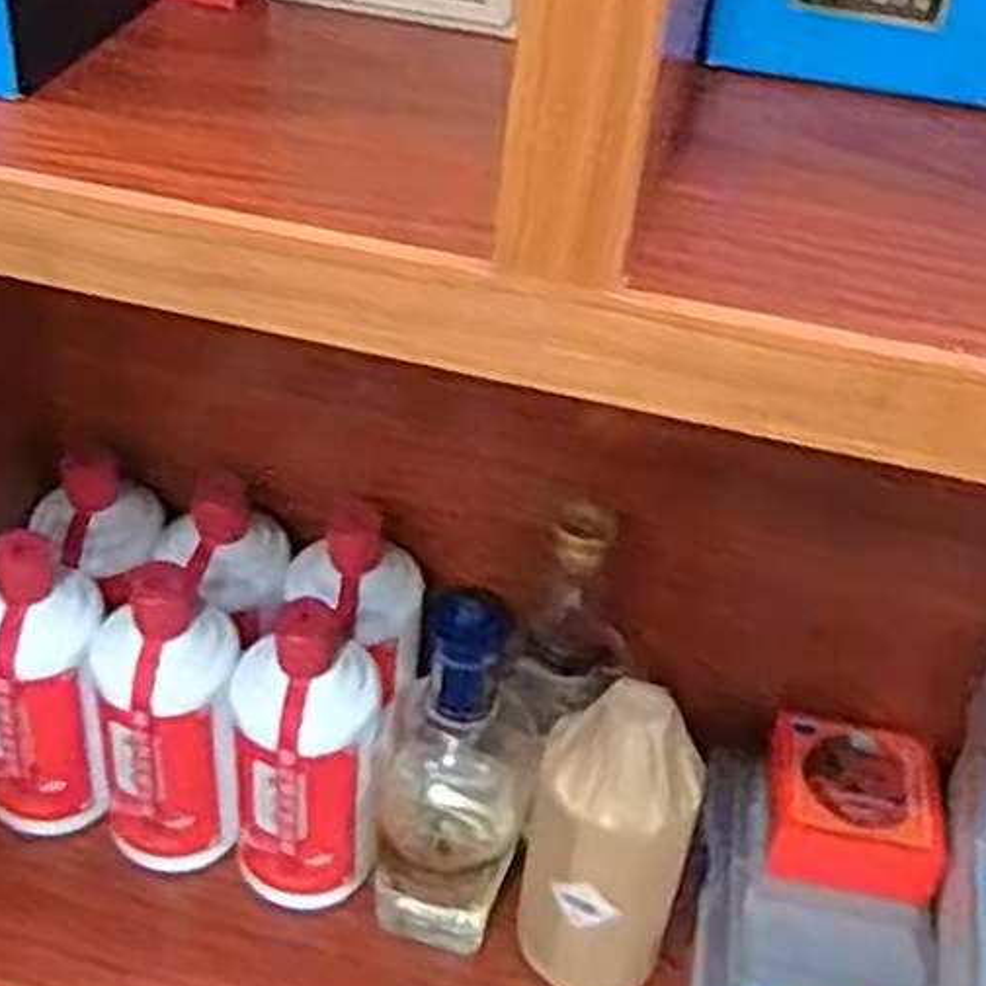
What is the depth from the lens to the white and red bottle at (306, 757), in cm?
72.2
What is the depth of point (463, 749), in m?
0.663
